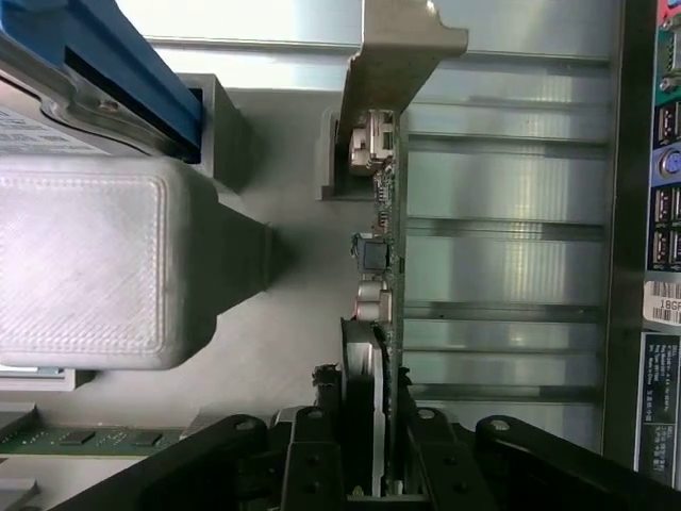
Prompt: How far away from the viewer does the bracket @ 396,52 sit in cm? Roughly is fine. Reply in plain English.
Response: The distance from the camera to the bracket @ 396,52 is 8 cm.

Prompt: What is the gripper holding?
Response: A circuit card with a metal bracket

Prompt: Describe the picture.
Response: A black gripper holds a circuit card with a metal bracket above a ridged metal surface, with a pale grey block, a blue part and some computer ports around it.

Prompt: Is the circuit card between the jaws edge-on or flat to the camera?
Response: The circuit card is seen edge-on.

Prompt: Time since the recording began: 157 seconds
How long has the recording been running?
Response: It has been running for 157 seconds.

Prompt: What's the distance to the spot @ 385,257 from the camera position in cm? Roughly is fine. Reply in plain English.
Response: Looking through the camera, the spot @ 385,257 is about 13 cm away.

